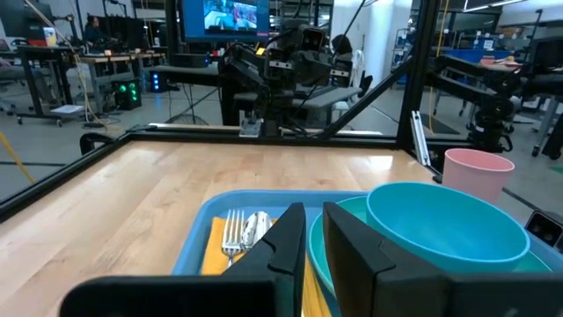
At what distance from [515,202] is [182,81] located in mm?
2886

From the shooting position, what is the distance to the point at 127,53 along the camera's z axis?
444.4 cm

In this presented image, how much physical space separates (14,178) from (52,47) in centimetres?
220.5

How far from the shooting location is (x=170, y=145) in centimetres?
73.7

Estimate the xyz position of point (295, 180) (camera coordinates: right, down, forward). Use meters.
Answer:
(0.023, 0.038, 0.572)

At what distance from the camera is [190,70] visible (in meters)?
1.234

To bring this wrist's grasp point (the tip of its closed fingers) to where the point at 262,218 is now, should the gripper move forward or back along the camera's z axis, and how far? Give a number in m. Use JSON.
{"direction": "forward", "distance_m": 0.244}

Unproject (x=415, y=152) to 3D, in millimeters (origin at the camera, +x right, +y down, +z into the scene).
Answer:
(348, -24, 750)

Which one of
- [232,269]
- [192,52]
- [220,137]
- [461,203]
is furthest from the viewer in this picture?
[192,52]

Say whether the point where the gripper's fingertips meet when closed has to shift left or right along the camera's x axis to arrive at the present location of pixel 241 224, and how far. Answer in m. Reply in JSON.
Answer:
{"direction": "left", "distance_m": 0.068}

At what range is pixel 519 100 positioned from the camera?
2.432ft

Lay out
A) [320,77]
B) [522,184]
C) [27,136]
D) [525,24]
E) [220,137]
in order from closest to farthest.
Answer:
[320,77] < [220,137] < [522,184] < [27,136] < [525,24]

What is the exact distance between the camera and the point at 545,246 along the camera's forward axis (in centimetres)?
35.2

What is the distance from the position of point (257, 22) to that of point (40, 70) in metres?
4.240

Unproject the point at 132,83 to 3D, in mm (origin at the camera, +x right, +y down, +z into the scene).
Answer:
(-2548, -1320, 4757)

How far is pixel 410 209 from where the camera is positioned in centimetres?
37.7

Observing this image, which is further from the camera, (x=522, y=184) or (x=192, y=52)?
(x=522, y=184)

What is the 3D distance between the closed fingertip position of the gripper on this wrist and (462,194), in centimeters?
31.2

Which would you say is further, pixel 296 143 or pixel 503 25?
pixel 503 25

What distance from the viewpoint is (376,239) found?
0.243 ft

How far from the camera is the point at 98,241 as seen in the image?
37.2cm

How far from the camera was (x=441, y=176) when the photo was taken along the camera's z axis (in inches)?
23.72

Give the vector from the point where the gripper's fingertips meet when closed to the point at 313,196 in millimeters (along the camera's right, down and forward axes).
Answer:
(39, 38, 358)

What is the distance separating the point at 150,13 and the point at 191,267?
17.123 ft

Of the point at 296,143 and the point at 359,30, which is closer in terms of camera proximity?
the point at 296,143

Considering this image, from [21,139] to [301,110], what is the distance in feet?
12.555

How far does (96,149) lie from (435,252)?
70.4cm
